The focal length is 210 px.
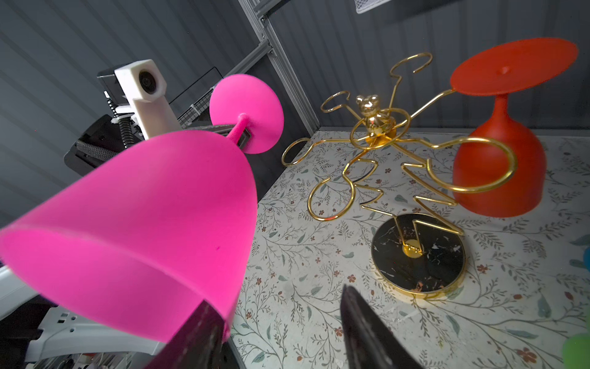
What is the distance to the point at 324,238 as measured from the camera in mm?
542

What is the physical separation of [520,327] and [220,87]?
477mm

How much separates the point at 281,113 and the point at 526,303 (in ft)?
1.38

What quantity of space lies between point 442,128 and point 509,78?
460mm

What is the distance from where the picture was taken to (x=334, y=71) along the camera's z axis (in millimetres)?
693

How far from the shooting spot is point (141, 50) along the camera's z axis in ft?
1.85

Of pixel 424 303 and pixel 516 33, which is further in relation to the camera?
pixel 516 33

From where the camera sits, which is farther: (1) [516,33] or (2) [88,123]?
(2) [88,123]

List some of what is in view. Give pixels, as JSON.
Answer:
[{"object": "wine glass rack", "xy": [418, 255]}]

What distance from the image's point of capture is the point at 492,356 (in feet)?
0.92

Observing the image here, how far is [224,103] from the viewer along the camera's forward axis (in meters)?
0.20

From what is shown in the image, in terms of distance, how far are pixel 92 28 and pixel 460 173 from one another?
79.9 cm

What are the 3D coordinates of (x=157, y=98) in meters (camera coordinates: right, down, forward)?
(-0.130, -0.079, 0.213)

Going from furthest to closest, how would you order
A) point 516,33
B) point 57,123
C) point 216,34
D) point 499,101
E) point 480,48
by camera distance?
1. point 216,34
2. point 57,123
3. point 480,48
4. point 516,33
5. point 499,101

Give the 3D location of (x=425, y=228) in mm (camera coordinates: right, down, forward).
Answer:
(278, 90, 405)

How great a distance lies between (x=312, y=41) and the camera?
2.182ft

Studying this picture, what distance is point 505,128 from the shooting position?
0.21 m

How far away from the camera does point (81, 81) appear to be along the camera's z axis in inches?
19.95
